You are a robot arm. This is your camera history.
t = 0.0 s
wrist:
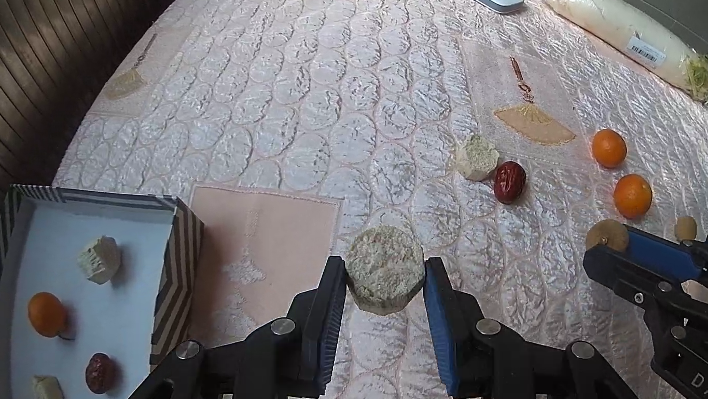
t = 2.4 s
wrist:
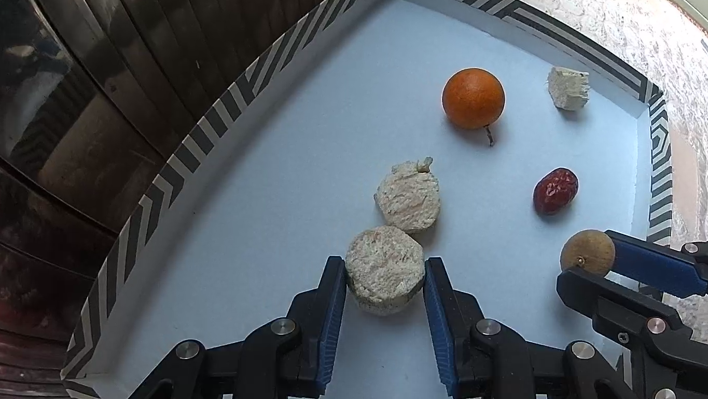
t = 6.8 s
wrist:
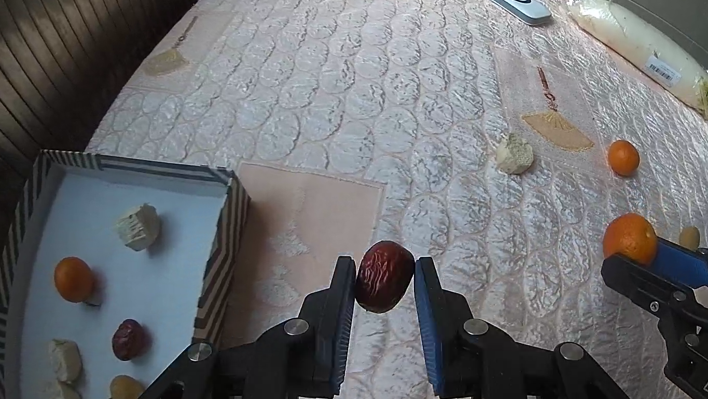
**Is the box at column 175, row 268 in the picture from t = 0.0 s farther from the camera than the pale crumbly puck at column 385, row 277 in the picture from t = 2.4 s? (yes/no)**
yes

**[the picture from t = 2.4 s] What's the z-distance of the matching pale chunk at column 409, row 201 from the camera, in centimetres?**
13 centimeters

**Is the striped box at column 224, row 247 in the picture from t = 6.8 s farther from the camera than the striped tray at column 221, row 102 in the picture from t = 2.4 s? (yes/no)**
yes

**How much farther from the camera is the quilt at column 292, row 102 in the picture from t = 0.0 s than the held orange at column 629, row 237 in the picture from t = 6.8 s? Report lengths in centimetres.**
10 centimeters

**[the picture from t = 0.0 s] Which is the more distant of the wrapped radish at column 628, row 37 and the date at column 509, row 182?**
the wrapped radish

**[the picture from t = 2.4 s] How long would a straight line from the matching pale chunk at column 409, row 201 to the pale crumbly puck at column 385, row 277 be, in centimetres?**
4 centimeters

